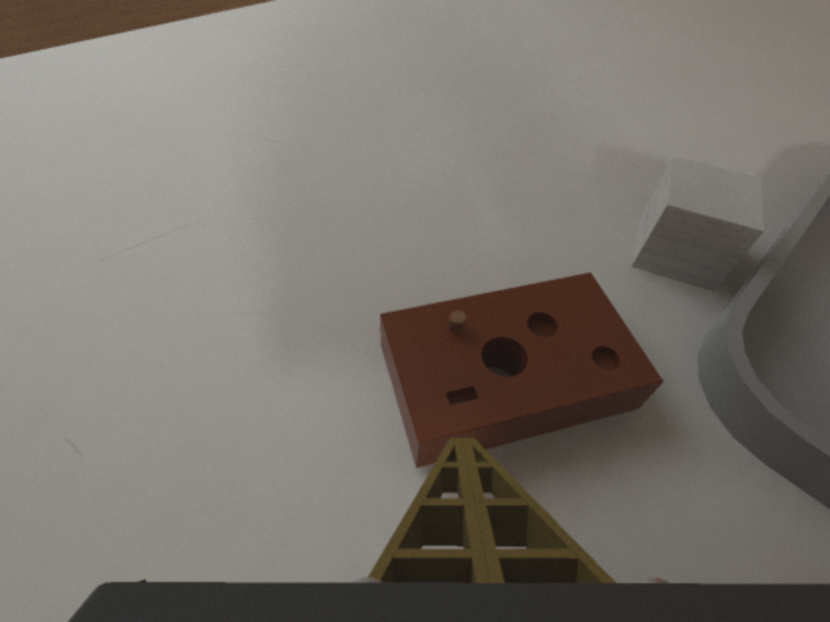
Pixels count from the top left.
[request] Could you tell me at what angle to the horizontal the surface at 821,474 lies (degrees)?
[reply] About 90°.
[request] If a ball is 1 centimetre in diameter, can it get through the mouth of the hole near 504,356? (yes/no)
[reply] Yes.
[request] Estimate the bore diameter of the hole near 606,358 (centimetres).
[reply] About 1 centimetre.
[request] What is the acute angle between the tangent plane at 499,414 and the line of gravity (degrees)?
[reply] About 89°.
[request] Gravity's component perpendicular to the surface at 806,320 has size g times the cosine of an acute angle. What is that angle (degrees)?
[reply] About 0°.
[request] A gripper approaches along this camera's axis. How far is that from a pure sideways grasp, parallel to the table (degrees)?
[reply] About 52°.
